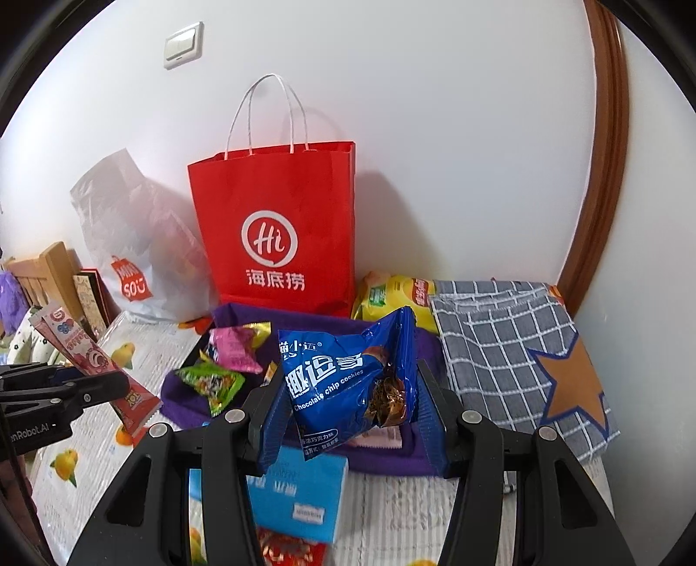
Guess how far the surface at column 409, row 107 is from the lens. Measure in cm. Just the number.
33.0
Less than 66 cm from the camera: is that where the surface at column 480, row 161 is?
Yes.
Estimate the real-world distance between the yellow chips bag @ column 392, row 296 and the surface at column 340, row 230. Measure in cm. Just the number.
15.2
